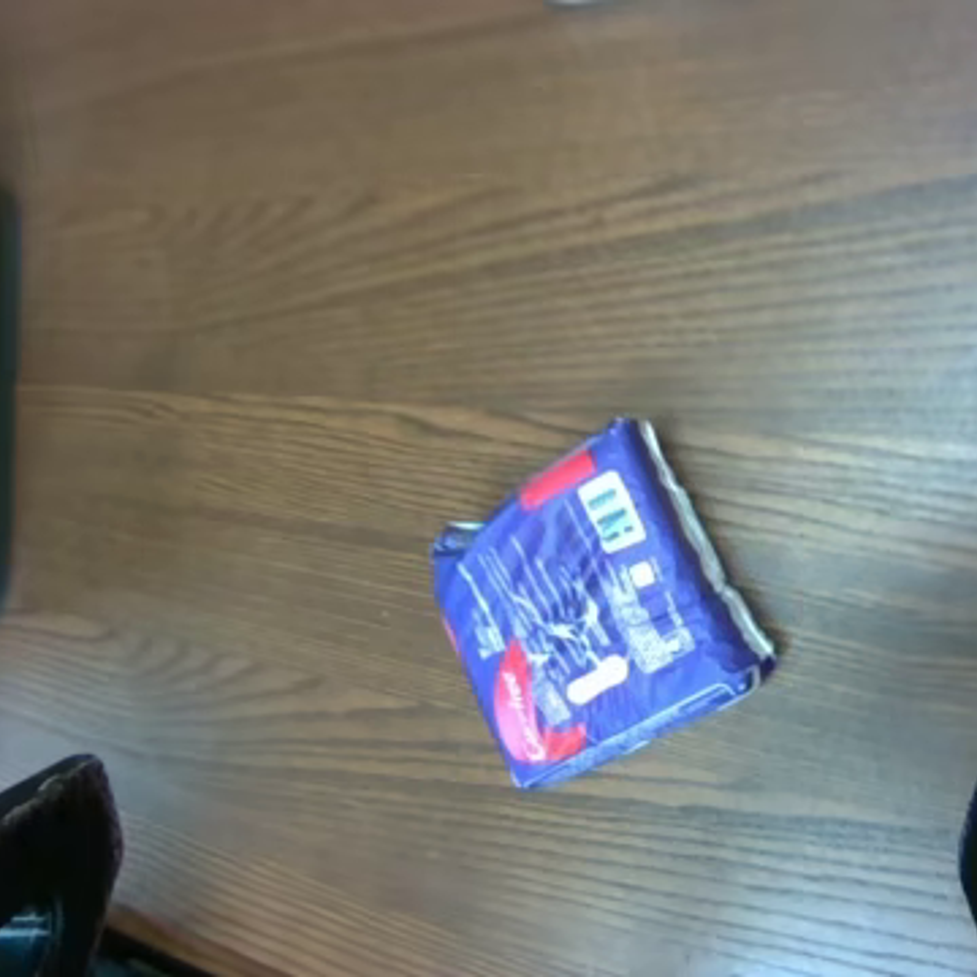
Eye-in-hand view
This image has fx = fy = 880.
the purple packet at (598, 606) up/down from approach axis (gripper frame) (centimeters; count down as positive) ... 13.3
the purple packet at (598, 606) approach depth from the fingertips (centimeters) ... 25.0
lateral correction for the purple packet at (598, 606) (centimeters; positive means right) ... 2.6
